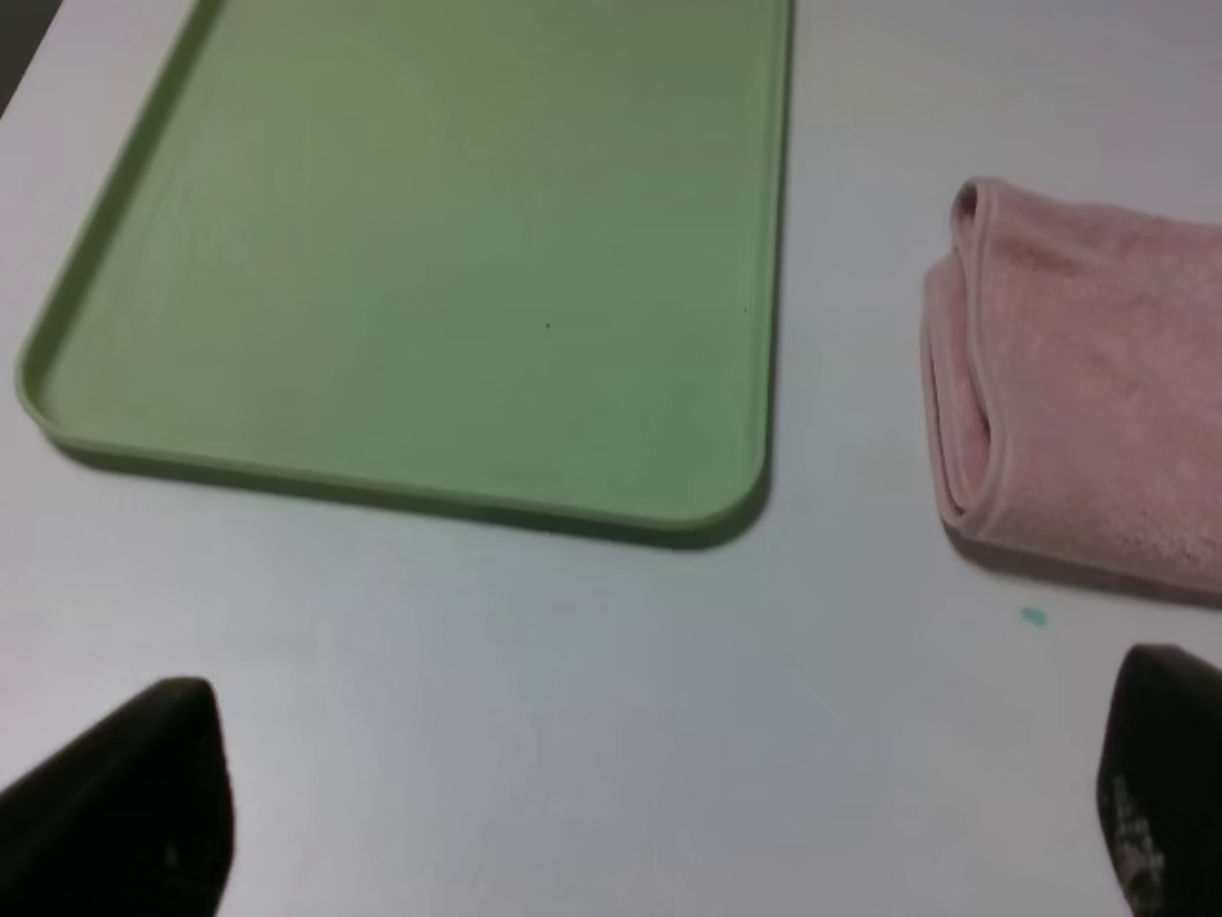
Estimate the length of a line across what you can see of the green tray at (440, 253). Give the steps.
Real size ≈ 26.4 cm
Edges: (84, 232), (774, 268)
Size in the image = √((774 - 84)² + (268 - 232)²) = 691 px
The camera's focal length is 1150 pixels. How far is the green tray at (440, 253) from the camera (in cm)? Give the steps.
Depth = focal length · real size / size in the image = 1150 · 26.4 / 691 = 43.9 cm
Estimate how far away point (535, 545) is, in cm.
38.9
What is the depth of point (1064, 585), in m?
0.40
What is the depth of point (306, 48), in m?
0.51
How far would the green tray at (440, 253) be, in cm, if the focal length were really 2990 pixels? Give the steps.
Depth = focal length · real size / size in the image = 2990 · 26.4 / 691 = 114.2 cm
